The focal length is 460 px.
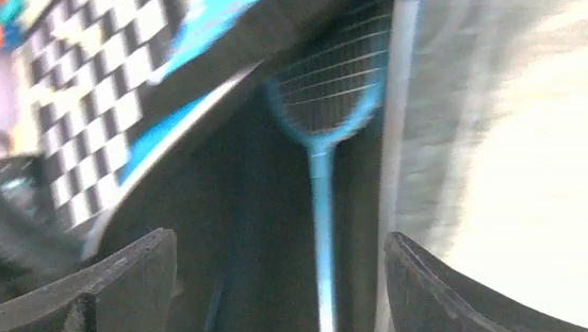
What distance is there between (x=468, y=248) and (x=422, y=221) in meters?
0.04

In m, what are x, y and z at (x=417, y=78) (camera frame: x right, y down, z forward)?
(0.087, -0.062, 0.330)

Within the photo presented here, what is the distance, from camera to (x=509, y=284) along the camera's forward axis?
291 mm

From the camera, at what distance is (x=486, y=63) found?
0.985 ft

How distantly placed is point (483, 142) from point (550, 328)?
0.25 m

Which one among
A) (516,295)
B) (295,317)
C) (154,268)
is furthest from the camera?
(295,317)

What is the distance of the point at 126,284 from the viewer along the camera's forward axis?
0.11 m

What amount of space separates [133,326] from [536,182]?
25.6 cm

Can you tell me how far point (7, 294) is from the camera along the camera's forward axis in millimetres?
215

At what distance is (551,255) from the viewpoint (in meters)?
0.28

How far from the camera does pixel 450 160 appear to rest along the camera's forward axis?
31.5 centimetres

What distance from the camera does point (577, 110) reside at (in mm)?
269

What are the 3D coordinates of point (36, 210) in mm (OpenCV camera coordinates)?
(-354, 61, 632)

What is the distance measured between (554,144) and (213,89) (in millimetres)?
205

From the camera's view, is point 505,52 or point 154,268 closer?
point 154,268

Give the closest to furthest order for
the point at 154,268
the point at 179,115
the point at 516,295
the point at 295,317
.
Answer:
the point at 154,268
the point at 179,115
the point at 516,295
the point at 295,317

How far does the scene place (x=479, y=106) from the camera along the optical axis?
30.3 centimetres

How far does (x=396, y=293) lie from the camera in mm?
129

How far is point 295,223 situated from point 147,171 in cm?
18.3

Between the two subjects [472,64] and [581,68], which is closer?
[581,68]

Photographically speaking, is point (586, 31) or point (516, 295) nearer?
point (586, 31)

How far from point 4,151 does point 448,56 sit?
29.09 inches

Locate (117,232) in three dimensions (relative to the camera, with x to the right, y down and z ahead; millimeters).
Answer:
(-89, 34, 232)
